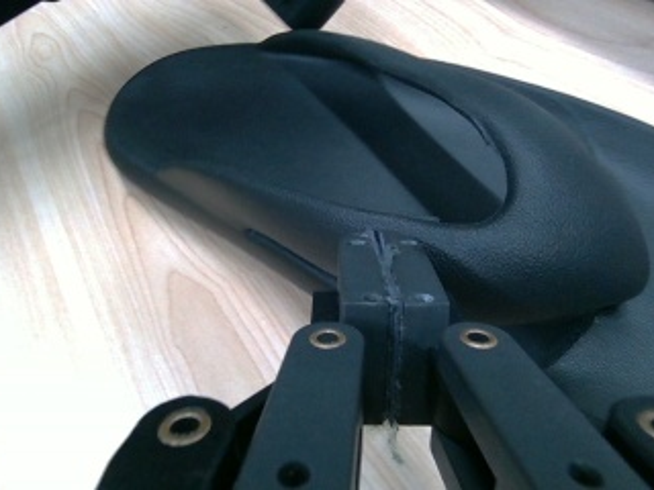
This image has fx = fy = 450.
- Tell me how far into the scene point (64, 439) sits, measured from the camera. Roughly is fine. Reply in plain English.
- Looks like 0.17 m.
- the depth at point (544, 268)? Roughly is fine. Reply in plain English.
- Roughly 0.09 m from the viewpoint.
- which one closer to camera, point (48, 99) or point (471, 117)? Reply in plain English.
- Point (471, 117), by the look of it.
- Report the depth value at point (84, 125). Roughly is fine. Reply in plain English.
- Point (84, 125) sits about 0.27 m away.
